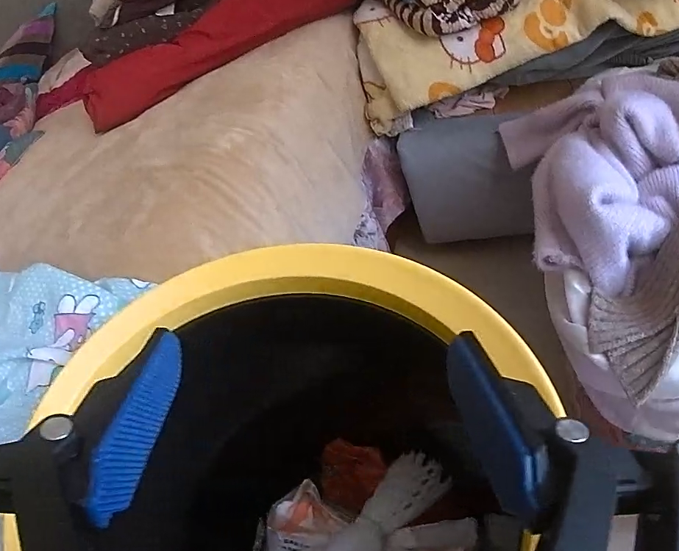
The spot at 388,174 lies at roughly 74.7 centimeters from the camera.
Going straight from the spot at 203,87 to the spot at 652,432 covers 68.0 centimeters.
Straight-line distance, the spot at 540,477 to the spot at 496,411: 1.9 centimeters.
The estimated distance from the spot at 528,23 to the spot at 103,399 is 65.3 centimeters.
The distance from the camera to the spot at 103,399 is 8.5 centimeters.
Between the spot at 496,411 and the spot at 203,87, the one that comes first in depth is the spot at 496,411.
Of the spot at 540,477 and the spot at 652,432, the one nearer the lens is the spot at 540,477.
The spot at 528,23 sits 51.8 centimeters from the camera.
